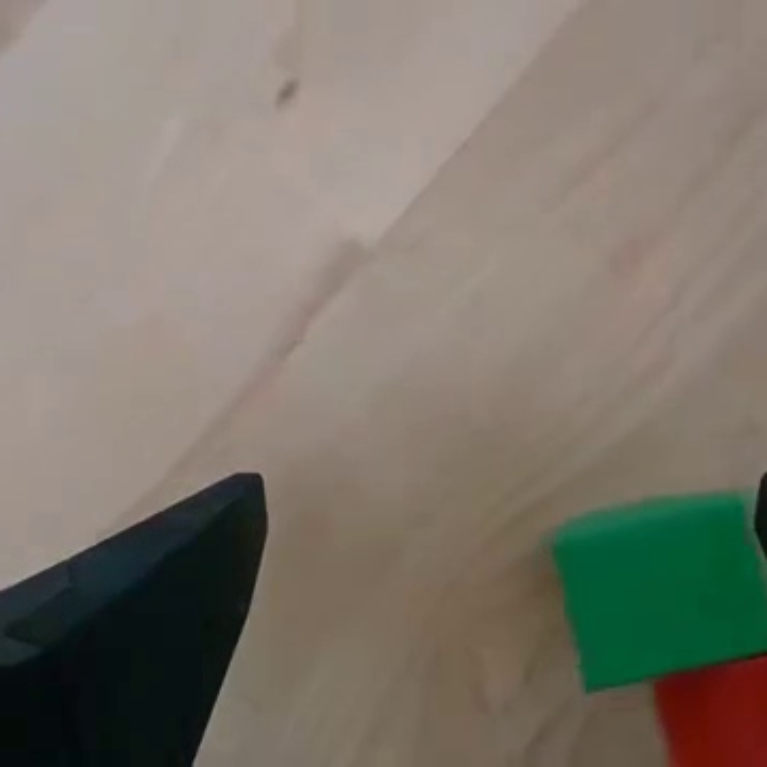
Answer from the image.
[request] Hey, is the hand aimed at the red block at x=757, y=714 to within about 3.7cm?
A. No
B. Yes
[reply] A
[request] need to line the fingers up with the green block at x=667, y=591, which way, left or right?
A. left
B. right
[reply] B
[request] Up-down offset from the TCP line to the green block at x=667, y=591, per the wrist camera?
A. 2.1cm down
B. 2.1cm up
[reply] A
